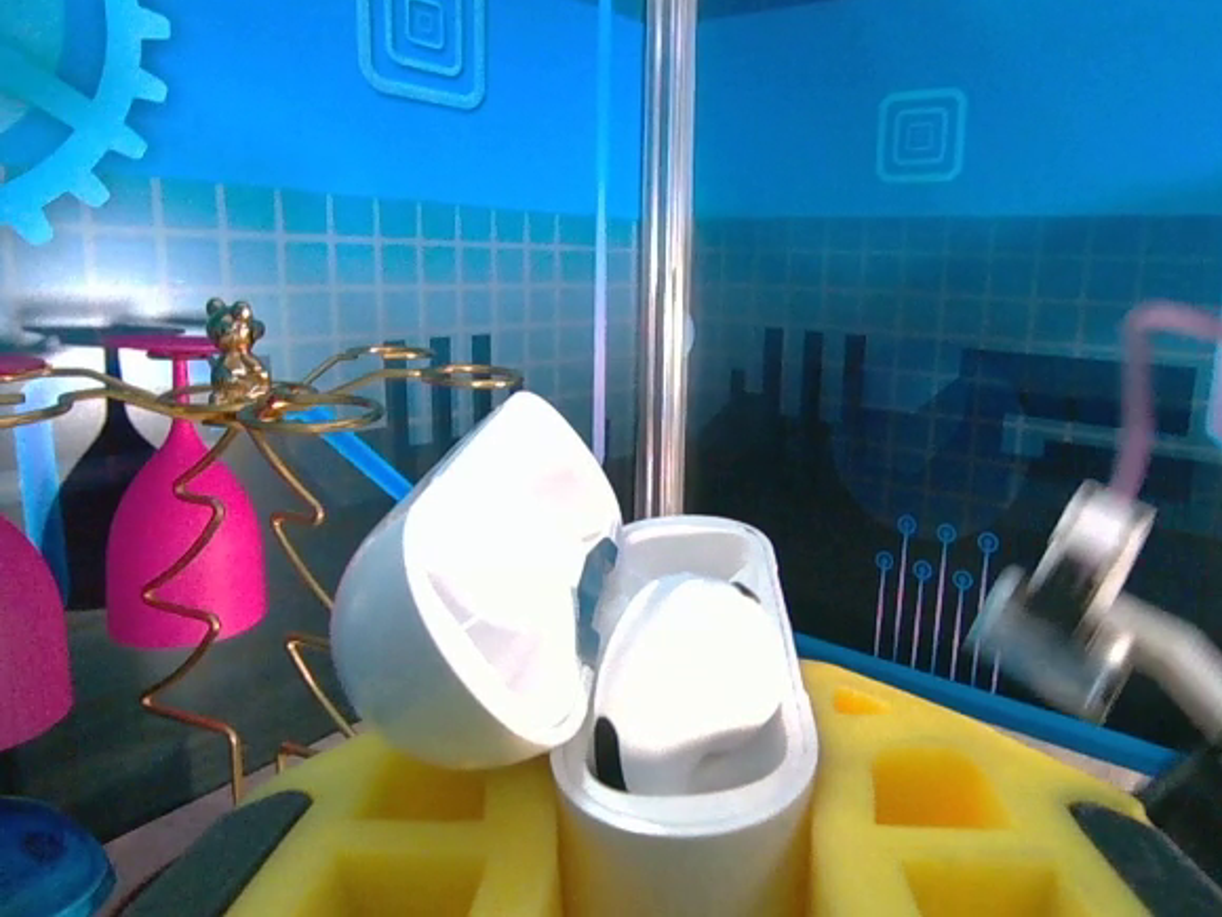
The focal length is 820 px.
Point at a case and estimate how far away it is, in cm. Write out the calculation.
Location: (687, 789)
Opposite edges: (416, 490), (804, 853)
Apparent span = sqrt((804 - 416)**2 + (853 - 490)**2) = 531 px
Physical span ~ 4.0 cm
Depth = focal length * physical span / apparent span = 820 * 4.0 / 531 = 6.2 cm
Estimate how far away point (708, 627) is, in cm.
7.0
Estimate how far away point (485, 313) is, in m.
0.70
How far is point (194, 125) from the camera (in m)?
0.50
